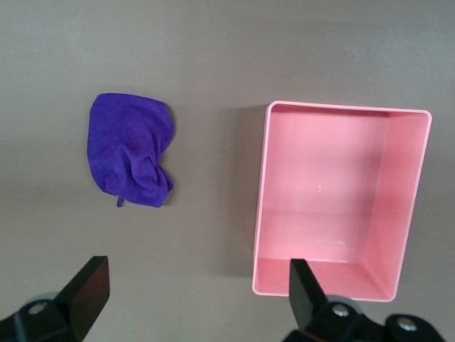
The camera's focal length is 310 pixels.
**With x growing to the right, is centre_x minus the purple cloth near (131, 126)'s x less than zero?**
No

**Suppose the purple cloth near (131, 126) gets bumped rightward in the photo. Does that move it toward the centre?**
Yes

